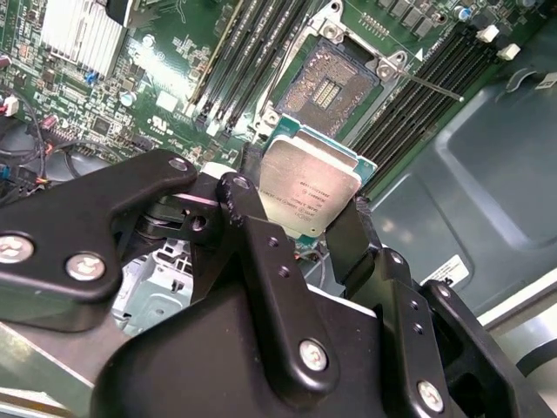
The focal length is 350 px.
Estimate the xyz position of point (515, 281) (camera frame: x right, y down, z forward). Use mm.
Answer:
(111, 35, 158)

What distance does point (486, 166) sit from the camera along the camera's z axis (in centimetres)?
21.6

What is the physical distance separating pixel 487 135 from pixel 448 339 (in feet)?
0.574

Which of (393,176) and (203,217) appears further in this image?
(393,176)

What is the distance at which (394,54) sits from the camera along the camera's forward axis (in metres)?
0.230

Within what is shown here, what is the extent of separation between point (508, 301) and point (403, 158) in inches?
5.84

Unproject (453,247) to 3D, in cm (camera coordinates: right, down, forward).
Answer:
(10.5, 2.4, 20.4)

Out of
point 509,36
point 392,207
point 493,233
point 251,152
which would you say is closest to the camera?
point 251,152

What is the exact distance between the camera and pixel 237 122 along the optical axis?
260mm

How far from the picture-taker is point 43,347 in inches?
2.19

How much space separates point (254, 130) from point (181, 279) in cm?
12.5

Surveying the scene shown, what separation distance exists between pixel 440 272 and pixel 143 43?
0.241 meters

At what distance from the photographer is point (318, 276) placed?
32.7cm

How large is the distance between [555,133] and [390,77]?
10.3 cm

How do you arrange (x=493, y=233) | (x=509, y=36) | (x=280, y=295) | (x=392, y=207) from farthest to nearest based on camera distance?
(x=392, y=207)
(x=509, y=36)
(x=493, y=233)
(x=280, y=295)

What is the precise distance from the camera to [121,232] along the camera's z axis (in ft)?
0.287

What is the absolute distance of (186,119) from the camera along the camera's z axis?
0.859ft

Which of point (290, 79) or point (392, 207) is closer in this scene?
point (290, 79)

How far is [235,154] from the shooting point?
279 mm

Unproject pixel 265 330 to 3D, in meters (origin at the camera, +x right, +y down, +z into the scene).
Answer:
(-0.002, 0.024, 0.067)

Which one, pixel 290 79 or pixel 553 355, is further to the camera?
pixel 553 355

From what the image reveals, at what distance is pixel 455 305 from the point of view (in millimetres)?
109

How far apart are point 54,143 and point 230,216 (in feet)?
0.791
